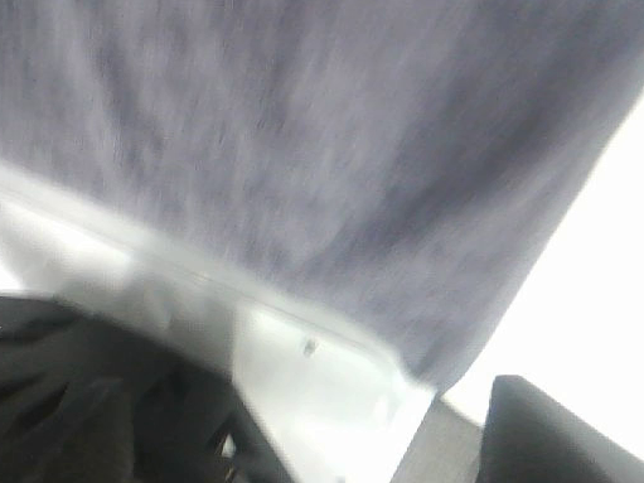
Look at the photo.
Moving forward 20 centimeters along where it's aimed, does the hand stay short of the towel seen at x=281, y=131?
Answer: no
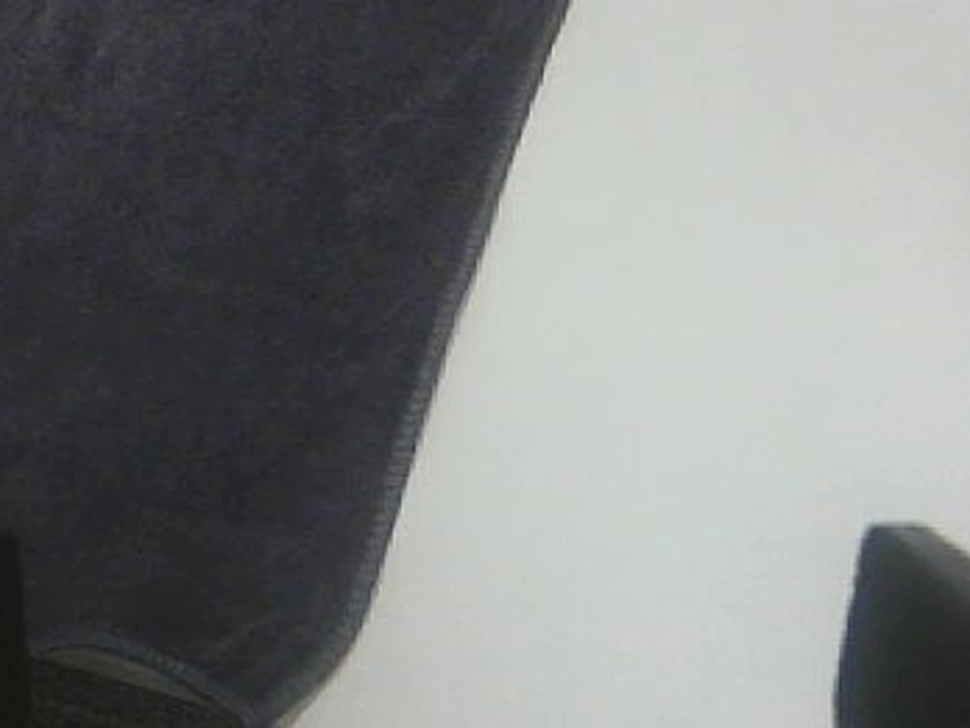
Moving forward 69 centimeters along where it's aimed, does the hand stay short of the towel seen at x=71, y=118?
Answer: no
